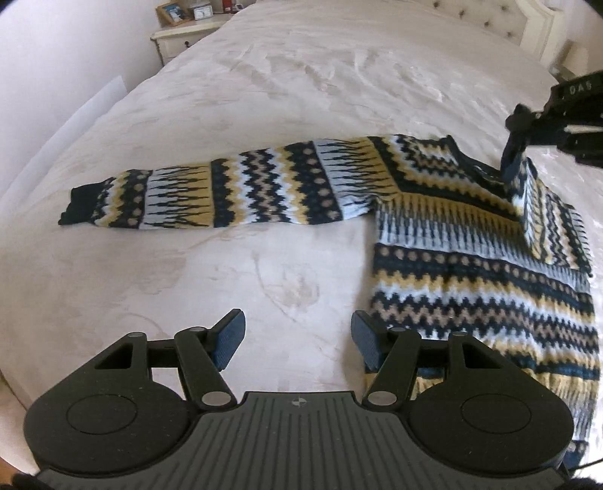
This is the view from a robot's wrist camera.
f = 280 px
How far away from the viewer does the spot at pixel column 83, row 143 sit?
38.7 cm
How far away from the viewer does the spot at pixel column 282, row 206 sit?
33.0 cm
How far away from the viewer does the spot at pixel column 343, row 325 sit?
26.6 cm
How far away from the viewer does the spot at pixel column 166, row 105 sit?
44.6 cm
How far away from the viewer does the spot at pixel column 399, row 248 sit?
30.5 cm
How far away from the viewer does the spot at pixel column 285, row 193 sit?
34.1 cm
